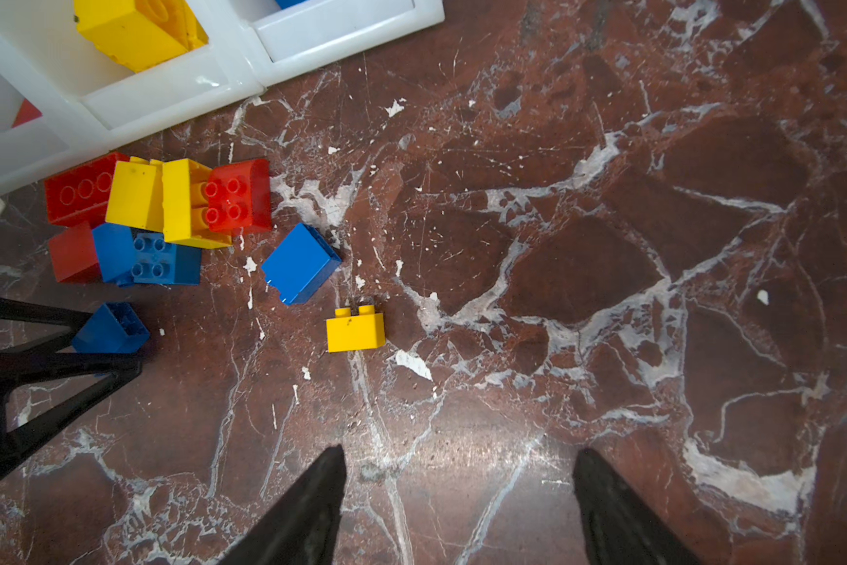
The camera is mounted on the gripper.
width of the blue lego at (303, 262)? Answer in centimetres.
About 4.1 centimetres, judging by the image.
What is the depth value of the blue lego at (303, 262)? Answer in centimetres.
About 20.7 centimetres.
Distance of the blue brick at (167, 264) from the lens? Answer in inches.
Roughly 8.6 inches from the viewpoint.
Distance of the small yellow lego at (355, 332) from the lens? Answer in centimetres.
20.0 centimetres, roughly.
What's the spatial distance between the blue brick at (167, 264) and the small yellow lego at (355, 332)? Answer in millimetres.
138 millimetres or so.
